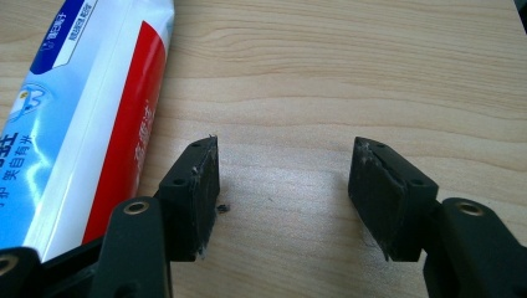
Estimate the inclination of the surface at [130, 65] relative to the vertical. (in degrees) 54
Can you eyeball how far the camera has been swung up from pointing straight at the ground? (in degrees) 29
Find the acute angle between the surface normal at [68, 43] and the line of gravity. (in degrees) 16
